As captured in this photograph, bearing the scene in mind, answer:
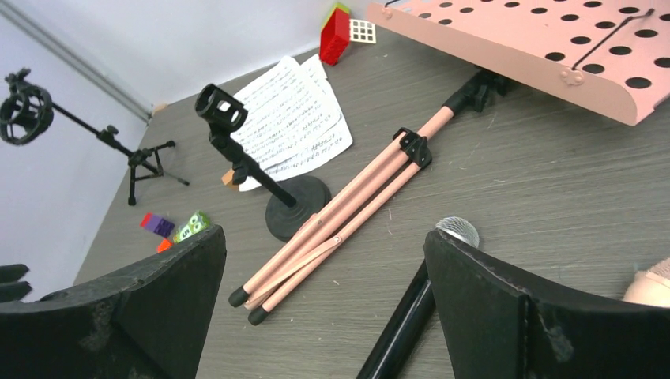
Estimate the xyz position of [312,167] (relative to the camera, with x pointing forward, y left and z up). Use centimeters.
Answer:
(56.9, 3.1, 4.3)

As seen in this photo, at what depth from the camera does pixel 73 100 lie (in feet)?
2.860

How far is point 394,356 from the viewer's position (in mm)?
344

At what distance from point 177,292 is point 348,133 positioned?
487 millimetres

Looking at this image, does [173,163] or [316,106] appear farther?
[173,163]

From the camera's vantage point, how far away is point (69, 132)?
2.802 ft

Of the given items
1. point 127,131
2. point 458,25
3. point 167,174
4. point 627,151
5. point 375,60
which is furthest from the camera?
point 127,131

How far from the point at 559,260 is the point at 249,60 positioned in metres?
0.768

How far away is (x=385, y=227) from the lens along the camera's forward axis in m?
0.450

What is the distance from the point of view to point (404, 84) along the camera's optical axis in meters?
0.564

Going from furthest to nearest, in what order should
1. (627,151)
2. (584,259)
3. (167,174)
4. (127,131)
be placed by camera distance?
(127,131) → (167,174) → (627,151) → (584,259)

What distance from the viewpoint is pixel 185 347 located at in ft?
0.355

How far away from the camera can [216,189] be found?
26.18 inches

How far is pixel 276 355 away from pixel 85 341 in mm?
409

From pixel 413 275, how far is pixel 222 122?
278 mm

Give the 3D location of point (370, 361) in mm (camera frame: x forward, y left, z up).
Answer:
(354, -42, -174)

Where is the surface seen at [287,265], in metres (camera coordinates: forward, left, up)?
(0.446, 0.056, -0.094)

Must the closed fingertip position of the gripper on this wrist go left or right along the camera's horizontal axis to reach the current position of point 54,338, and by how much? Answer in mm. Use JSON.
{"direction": "left", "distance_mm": 44}

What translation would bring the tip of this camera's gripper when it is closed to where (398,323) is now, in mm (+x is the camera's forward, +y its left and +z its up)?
(206, -74, -117)

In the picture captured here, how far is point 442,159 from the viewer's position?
460 mm

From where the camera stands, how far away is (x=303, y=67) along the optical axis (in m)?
0.728

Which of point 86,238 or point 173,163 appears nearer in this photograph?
point 173,163

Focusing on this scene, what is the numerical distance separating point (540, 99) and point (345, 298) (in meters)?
0.356

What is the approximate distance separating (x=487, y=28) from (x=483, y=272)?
1.536ft

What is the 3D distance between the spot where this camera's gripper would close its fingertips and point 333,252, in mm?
325

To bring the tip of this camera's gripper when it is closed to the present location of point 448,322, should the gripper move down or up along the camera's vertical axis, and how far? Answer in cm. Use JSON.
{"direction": "down", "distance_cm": 2.8}

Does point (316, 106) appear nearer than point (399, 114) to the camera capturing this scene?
No
